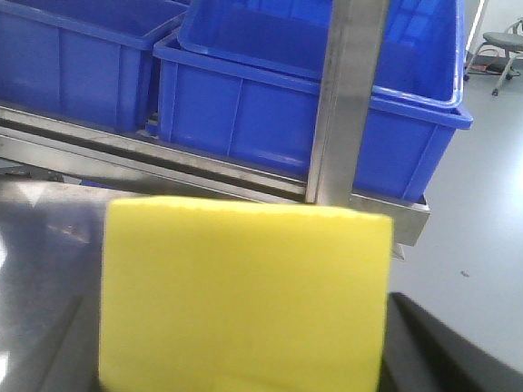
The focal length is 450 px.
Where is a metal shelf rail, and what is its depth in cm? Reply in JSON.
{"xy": [139, 162], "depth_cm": 70.7}
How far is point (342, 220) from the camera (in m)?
0.08
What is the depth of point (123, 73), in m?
0.72
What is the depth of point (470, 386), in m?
0.07
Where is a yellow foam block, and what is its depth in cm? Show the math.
Position in the image: (243, 308)
Opposite edges: (102, 314), (383, 323)
Size in the image = √((383 - 102)² + (323 - 314)²) = 281 px
Actual size ≈ 5.4 cm
Depth = focal length · actual size / size in the image = 450 · 5.4 / 281 = 8.6 cm
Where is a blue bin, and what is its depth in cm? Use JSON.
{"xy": [66, 58], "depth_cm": 71.8}
